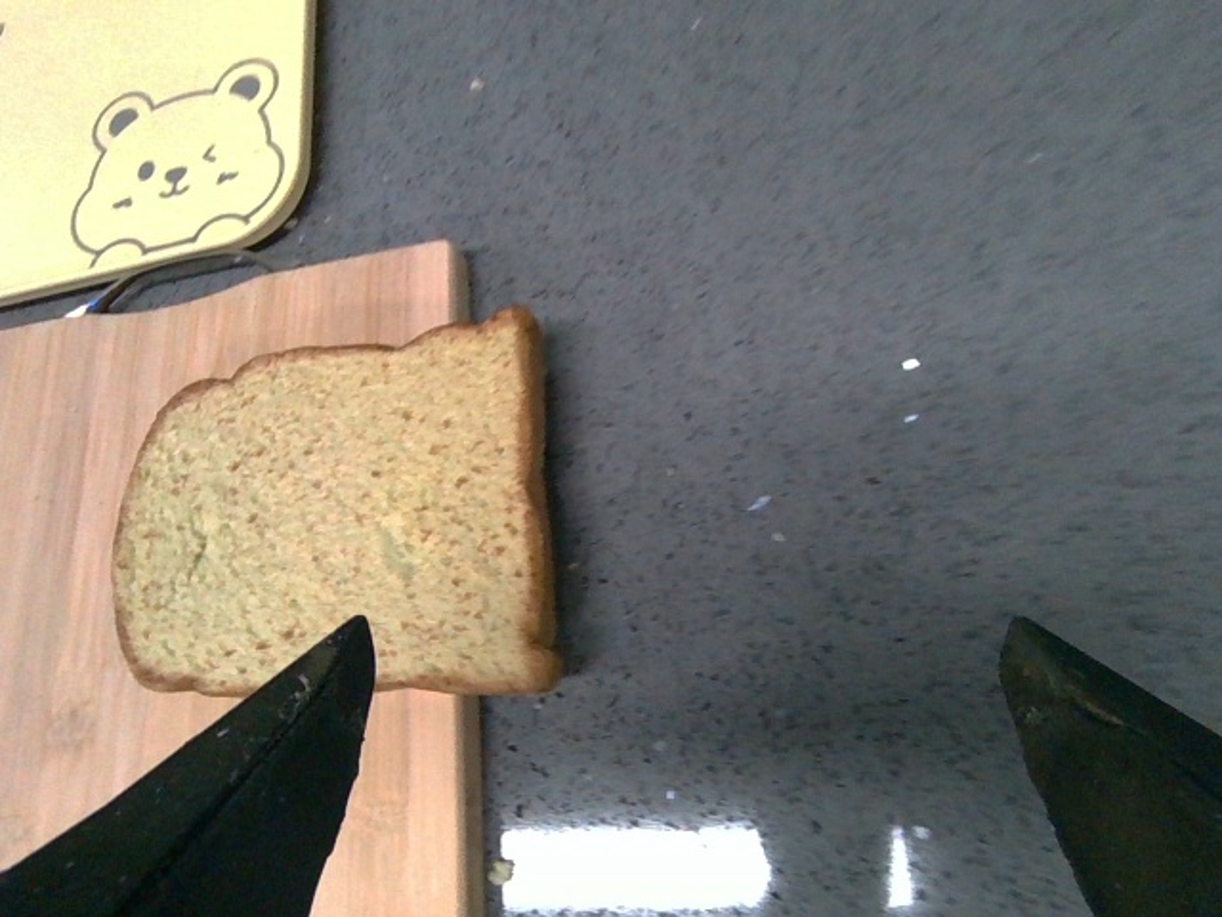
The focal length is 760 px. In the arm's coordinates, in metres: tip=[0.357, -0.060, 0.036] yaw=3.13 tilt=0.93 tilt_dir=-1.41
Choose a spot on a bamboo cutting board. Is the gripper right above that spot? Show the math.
Bamboo cutting board: pixel (86, 383)
Going straight down, the gripper lands at: (735, 712)
Error right in the image ~ -0.242 m
Error up in the image ~ 0.120 m
Image right, in the arm's axes = (cos(yaw), sin(yaw)) = (cos(3.13), sin(3.13)) = (-1.000, 0.012)
Image up, in the arm's axes = (-sin(yaw), cos(yaw)) = (-0.012, -1.000)
Move = error right * image right + error up * image up = -0.242 * (-1.000, 0.012) + 0.120 * (-0.012, -1.000) = (0.241, -0.123) m
Target = tip + move = (0.357, -0.060) + (0.241, -0.123) = (0.598, -0.183) m
Distance to move = sqrt(0.241**2 + (-0.123)**2) = 0.271 m
Lined up (within 0.02 m)? 0.271 >= 0.02, so no
